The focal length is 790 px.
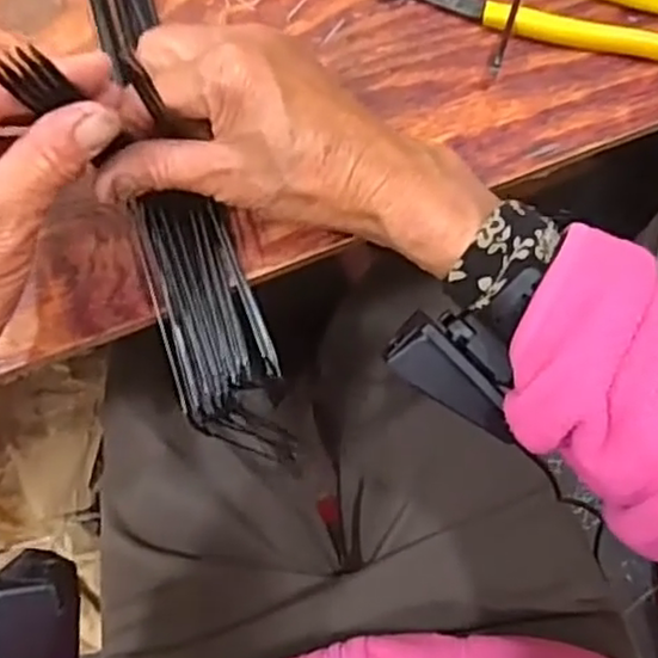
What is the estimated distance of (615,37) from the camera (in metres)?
0.386

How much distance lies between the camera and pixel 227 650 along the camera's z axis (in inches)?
21.84

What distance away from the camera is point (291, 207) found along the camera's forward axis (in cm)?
32.9

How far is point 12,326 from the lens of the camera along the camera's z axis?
39.9cm

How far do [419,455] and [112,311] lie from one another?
292 mm

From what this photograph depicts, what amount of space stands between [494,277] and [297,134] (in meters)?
0.097

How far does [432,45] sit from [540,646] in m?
0.344

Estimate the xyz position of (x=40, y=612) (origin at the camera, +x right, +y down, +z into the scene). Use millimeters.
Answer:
(-105, 104, 305)

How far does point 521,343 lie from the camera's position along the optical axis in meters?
0.303

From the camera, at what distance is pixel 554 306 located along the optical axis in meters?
0.293

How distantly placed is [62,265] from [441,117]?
20.2 cm

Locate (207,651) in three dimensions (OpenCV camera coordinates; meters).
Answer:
(-0.081, 0.220, 0.556)

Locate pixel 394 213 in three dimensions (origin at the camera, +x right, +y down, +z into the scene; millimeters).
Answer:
(28, -47, 315)

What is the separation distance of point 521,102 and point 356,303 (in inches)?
14.35

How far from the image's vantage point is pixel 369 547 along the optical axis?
1.926 feet

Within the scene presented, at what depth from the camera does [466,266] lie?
12.10 inches

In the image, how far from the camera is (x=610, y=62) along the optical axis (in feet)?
1.291
